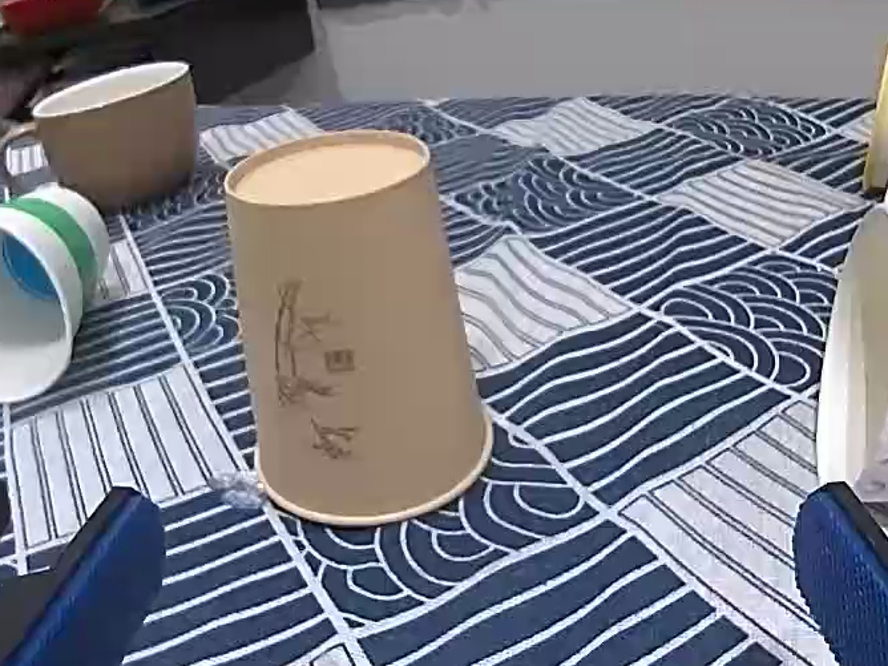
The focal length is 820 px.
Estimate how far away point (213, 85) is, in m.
0.990
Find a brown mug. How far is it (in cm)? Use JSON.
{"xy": [120, 137], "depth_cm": 42.2}
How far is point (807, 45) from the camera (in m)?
0.938
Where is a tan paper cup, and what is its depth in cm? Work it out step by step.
Pixel: (371, 419)
Edge pixels: (245, 353), (459, 305)
Span in the image = √((459 - 245)² + (353 - 305)²) = 219 px
Real span ≈ 5.5 cm
Depth = focal length · real span / span in the image = 820 · 5.5 / 219 = 20.6 cm
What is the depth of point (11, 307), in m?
0.329
